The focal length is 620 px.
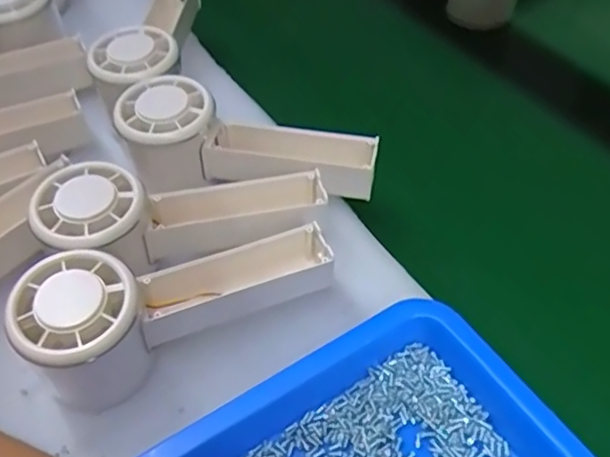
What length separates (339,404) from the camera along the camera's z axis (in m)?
0.293

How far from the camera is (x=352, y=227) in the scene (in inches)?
14.18

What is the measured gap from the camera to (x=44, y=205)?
0.994 ft

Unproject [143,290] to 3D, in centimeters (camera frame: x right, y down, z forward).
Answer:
(-7.8, 3.0, 29.6)

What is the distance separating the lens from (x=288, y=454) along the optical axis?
0.280 m

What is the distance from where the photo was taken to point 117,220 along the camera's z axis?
29.6 cm

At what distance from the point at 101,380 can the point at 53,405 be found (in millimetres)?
26

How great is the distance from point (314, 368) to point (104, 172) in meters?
0.148

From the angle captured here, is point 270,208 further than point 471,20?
No

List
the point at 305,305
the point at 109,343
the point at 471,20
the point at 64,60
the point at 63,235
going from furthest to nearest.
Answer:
the point at 471,20
the point at 64,60
the point at 305,305
the point at 63,235
the point at 109,343

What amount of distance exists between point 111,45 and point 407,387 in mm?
274

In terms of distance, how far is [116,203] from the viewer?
0.299m

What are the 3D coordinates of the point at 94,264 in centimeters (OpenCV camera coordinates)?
(-9.7, 1.7, 27.9)

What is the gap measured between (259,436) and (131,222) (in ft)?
0.390

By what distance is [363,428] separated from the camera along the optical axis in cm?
28.7

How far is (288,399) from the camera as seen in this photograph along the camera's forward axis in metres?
0.281

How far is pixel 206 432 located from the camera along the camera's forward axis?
0.872 feet

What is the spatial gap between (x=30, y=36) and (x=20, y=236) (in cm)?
18.2

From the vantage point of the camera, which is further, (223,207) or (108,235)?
(223,207)

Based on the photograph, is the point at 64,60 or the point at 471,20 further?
the point at 471,20

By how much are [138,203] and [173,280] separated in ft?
0.139

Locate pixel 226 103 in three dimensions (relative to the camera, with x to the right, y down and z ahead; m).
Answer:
(-0.066, -0.105, 0.517)

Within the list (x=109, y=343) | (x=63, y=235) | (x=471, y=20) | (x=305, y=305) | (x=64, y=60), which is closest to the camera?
(x=109, y=343)
